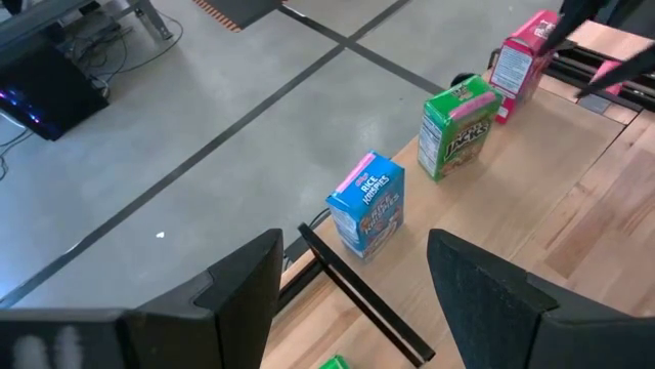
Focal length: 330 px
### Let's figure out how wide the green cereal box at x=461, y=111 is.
I'd say 111mm.

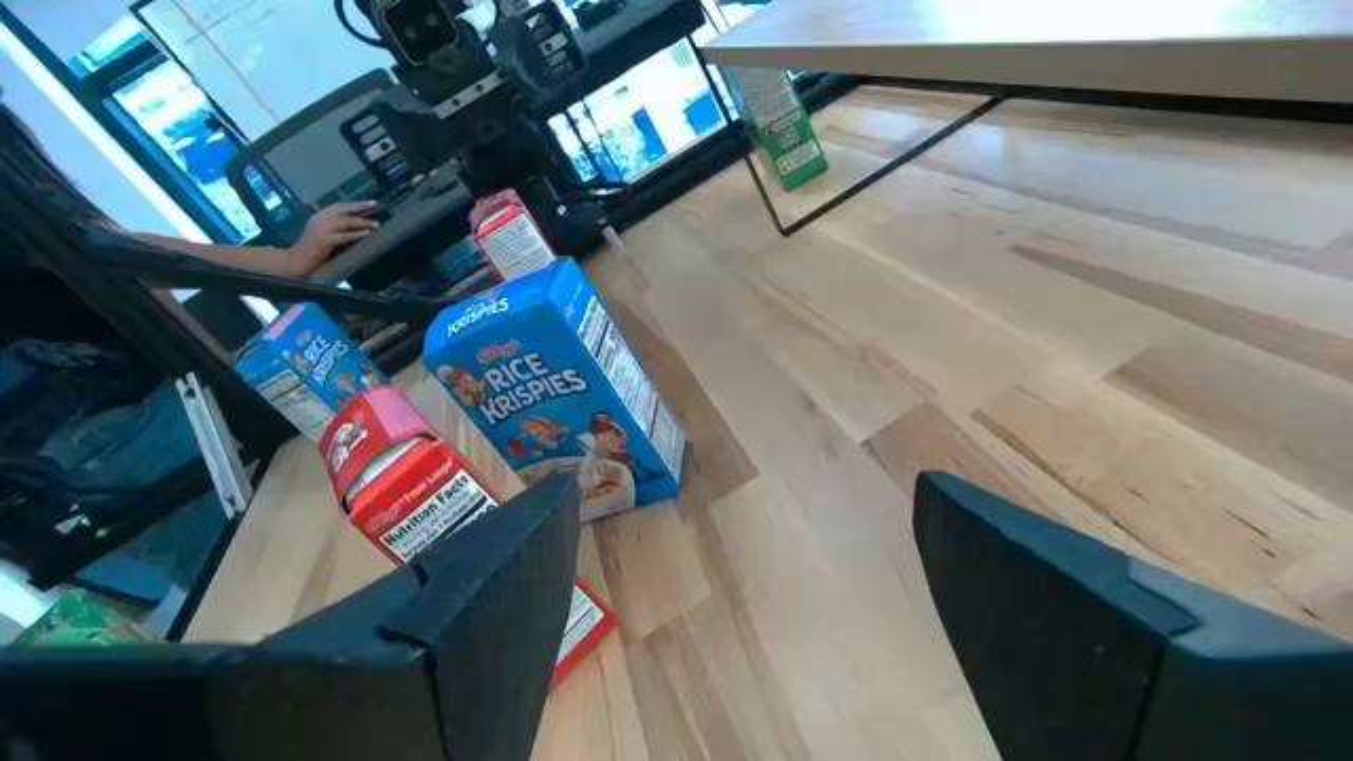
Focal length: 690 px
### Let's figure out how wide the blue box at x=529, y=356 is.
I'd say 81mm.

